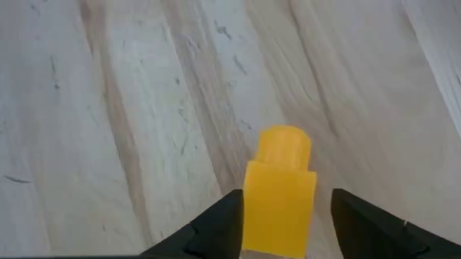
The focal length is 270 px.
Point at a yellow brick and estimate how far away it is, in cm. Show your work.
Pixel: (279, 198)
Endpoints: (270, 253), (287, 125)
Size in the image = sqrt((287 - 270)^2 + (253 - 125)^2) = 129 px
Physical size ≈ 5.3 cm
Distance from the camera = focal length * physical size / size in the image = 270 * 5.3 / 129 = 11.1 cm
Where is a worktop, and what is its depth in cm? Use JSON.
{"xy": [119, 124], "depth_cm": 14.9}
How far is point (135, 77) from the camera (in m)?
0.153
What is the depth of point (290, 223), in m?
0.106
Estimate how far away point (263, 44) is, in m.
0.158
